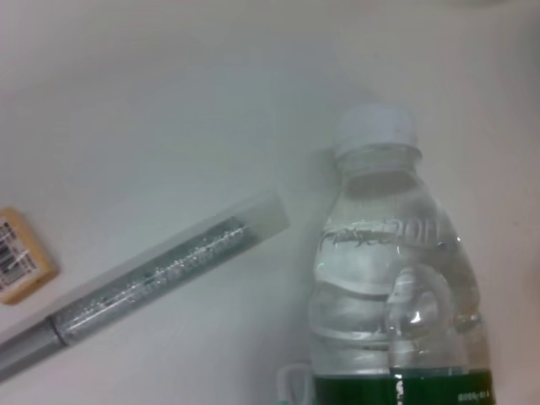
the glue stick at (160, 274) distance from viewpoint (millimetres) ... 202
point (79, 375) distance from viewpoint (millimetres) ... 197
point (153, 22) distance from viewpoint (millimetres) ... 240
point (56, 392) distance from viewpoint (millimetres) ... 195
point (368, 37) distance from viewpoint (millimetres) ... 247
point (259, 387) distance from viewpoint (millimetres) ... 201
